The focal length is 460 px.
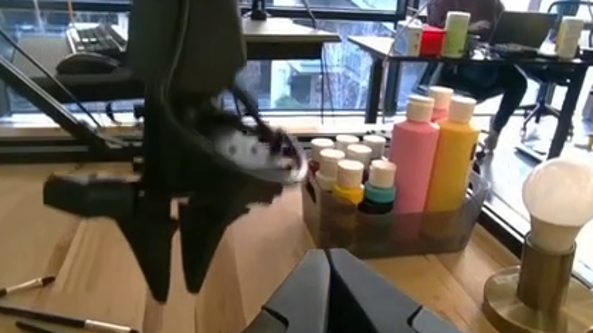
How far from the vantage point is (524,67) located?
281.1 cm

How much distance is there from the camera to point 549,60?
2.53 meters

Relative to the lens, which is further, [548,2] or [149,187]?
[548,2]

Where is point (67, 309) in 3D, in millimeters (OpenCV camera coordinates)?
(-204, 127, 399)

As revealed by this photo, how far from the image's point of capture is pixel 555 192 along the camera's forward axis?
0.36 meters

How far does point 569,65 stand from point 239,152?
2783mm

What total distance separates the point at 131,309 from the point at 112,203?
17.3cm

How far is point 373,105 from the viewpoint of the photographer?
8.974ft

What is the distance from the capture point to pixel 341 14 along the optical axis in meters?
3.60

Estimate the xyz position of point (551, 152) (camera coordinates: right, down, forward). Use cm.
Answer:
(176.3, -9.6, 320.2)

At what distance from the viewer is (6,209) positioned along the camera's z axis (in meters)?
0.56

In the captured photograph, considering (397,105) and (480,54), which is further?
(397,105)

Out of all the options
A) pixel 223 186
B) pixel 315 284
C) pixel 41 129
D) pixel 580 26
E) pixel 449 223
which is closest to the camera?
pixel 315 284

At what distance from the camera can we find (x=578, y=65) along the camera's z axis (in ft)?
8.42

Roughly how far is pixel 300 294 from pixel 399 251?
1.474ft

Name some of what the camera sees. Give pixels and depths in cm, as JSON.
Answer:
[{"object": "bottle tray", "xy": [396, 221], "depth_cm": 49.1}]

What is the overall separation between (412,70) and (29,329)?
3.46m

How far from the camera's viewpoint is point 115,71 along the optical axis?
1.01 meters
